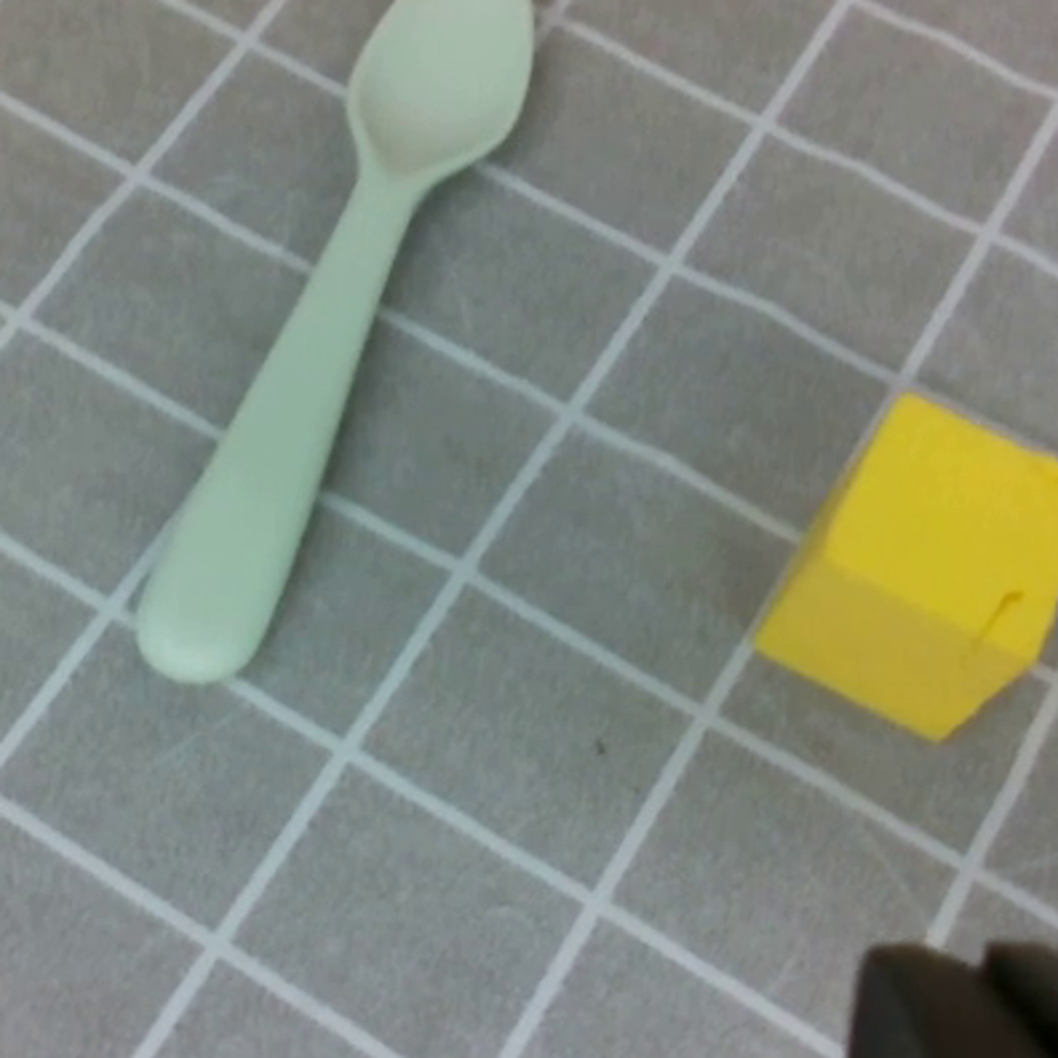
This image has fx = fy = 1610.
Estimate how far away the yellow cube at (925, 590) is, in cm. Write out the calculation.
Physical size: about 4.9 cm
Edge pixels: (865, 707), (1003, 438)
Size in pixels = sqrt((1003 - 865)^2 + (707 - 438)^2) = 302 px
Distance from the camera = focal length * physical size / size in pixels = 1610 * 4.9 / 302 = 26.1 cm
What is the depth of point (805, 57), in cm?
33.2
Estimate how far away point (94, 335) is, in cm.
30.1
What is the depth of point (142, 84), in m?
0.323
